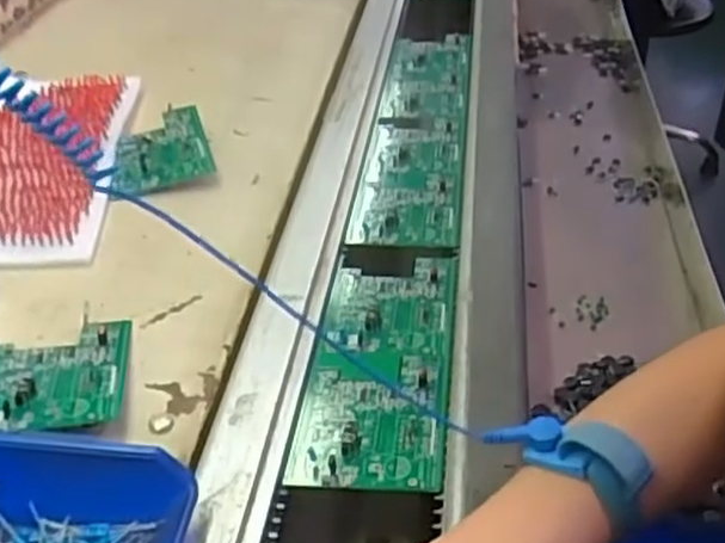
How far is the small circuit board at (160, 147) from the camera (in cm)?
76.7
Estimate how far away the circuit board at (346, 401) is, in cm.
57.0
